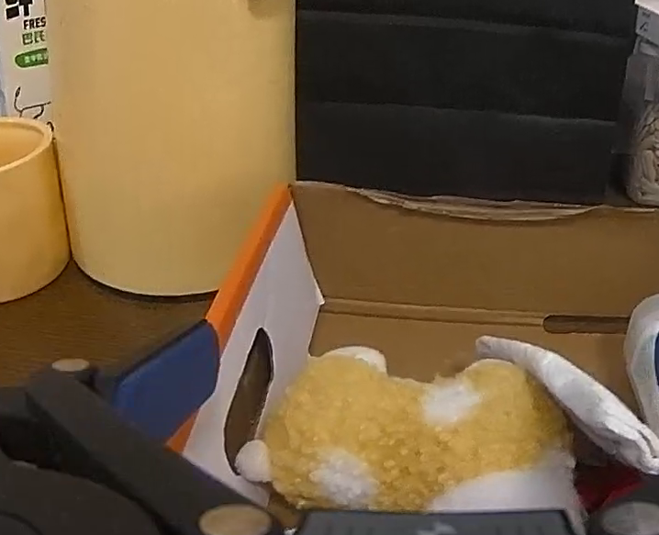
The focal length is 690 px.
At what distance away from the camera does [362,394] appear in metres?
0.224

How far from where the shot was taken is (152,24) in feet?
0.979

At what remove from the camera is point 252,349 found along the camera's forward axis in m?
0.253

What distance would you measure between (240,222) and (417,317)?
104 millimetres

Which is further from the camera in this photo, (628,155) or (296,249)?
(628,155)

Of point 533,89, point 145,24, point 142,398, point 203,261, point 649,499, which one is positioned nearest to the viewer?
point 649,499

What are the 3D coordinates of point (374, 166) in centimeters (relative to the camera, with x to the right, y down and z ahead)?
(3.2, -7.1, 47.9)

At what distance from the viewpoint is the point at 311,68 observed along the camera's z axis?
45.2 cm

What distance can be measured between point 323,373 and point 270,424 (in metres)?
0.026

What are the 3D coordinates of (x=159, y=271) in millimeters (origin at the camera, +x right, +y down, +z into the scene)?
(-90, 4, 357)

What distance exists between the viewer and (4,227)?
1.109 feet

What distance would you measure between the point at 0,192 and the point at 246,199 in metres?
0.133

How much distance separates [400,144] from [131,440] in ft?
1.340

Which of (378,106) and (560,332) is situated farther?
(378,106)

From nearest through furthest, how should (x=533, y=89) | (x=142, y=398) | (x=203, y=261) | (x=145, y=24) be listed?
(x=142, y=398)
(x=145, y=24)
(x=203, y=261)
(x=533, y=89)

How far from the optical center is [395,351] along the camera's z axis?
1.078ft

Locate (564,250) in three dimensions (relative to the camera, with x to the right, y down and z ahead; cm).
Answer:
(11.4, -0.6, 32.0)

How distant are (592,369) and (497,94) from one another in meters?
0.216

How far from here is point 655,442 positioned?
181 millimetres

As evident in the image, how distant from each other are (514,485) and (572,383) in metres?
0.036

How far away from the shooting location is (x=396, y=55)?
44.2cm

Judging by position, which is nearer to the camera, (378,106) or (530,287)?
(530,287)

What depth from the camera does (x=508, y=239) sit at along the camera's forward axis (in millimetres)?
322
